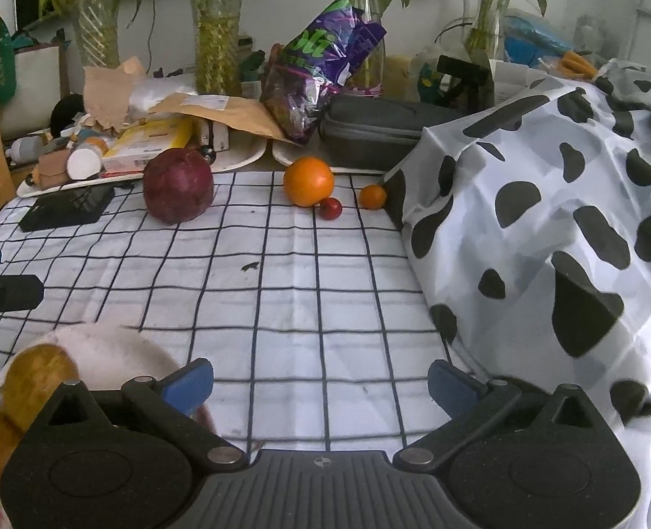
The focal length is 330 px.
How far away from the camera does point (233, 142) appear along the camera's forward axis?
0.437 metres

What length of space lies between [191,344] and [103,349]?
0.066 m

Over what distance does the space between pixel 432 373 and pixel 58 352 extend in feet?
0.686

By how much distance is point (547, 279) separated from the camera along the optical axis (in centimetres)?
18.8

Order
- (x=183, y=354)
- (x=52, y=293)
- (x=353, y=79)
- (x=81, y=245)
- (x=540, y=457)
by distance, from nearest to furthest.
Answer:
(x=540, y=457) < (x=183, y=354) < (x=52, y=293) < (x=81, y=245) < (x=353, y=79)

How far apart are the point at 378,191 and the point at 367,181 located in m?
0.056

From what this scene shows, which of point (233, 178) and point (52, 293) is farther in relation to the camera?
point (233, 178)

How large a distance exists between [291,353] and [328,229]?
0.139m

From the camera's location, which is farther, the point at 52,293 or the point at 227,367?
the point at 52,293

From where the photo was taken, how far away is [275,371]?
204 millimetres

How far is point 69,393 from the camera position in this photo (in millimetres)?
63

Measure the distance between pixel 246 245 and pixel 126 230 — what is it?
14.2 cm

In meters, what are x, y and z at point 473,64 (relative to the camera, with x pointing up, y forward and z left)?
(0.295, 0.379, -0.215)

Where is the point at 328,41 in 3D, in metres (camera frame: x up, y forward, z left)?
(0.287, 0.351, -0.004)

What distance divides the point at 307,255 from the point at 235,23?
389 millimetres

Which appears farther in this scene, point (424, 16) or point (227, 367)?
point (424, 16)

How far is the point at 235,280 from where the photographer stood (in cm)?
26.0

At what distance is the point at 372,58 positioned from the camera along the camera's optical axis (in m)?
0.437

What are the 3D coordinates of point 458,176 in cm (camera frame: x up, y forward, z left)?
(7.9, 26.9, -11.8)

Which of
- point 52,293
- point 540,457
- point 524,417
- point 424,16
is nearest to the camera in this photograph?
point 540,457

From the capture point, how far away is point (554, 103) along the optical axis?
0.252 meters

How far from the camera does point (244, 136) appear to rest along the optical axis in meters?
0.443

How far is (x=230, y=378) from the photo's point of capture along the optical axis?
7.78 inches
